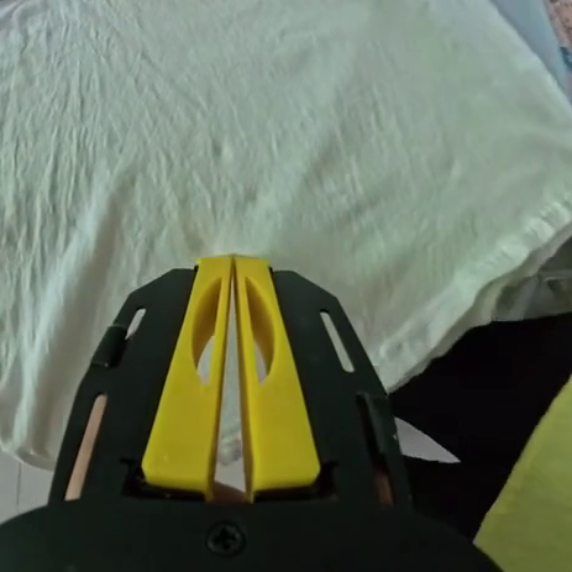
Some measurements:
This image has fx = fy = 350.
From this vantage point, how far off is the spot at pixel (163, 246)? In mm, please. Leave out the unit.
173
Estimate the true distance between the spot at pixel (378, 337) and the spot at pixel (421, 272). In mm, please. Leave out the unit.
51
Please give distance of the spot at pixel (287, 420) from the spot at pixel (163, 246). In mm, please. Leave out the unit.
129
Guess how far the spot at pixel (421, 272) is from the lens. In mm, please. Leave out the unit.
211
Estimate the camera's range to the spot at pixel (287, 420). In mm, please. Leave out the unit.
72
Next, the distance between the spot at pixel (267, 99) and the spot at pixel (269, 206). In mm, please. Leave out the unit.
73
